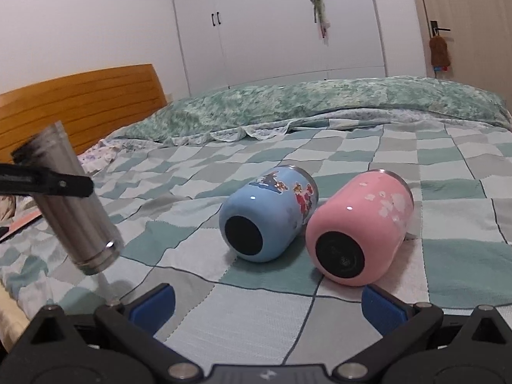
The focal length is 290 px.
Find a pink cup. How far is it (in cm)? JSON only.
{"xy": [355, 235], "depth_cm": 21.5}
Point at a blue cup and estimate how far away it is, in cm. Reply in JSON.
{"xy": [261, 219], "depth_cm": 27.4}
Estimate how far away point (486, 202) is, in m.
0.293
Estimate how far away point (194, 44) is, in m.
2.178
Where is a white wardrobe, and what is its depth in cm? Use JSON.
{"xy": [244, 7], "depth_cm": 186.5}
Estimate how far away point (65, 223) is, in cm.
20.4
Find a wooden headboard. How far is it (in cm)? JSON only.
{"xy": [93, 103], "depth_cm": 145.7}
